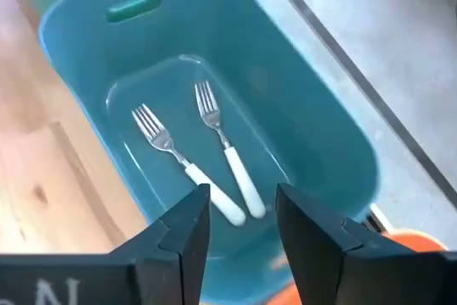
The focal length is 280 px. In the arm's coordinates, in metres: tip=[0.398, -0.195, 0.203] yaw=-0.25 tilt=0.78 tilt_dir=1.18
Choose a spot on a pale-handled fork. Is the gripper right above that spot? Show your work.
Pale-handled fork: pixel (156, 134)
Where the gripper would land: (208, 245)
Offset right in the picture ~ -0.064 m
Offset up in the picture ~ 0.118 m
Picture right, in the arm's axes = (cos(yaw), sin(yaw)) = (cos(-0.25), sin(-0.25)) = (0.969, -0.247)
Picture up, in the arm's axes = (-sin(yaw), cos(yaw)) = (0.247, 0.969)
Move = offset right * picture right + offset up * picture up = -0.064 * (0.969, -0.247) + 0.118 * (0.247, 0.969) = (-0.033, 0.130) m
Goal = tip + move = (0.398, -0.195) + (-0.033, 0.130) = (0.365, -0.065) m
Length of the move = sqrt((-0.033)**2 + 0.130**2) = 0.134 m
Lined up (within 0.02 m)? 0.134 >= 0.02, so no
